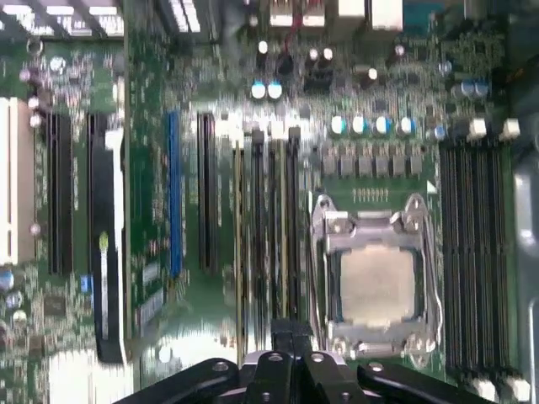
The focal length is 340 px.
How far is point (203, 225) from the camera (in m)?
0.189
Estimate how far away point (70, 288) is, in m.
0.186
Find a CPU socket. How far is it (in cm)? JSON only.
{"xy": [381, 303], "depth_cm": 19.0}
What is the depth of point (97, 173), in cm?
12.1
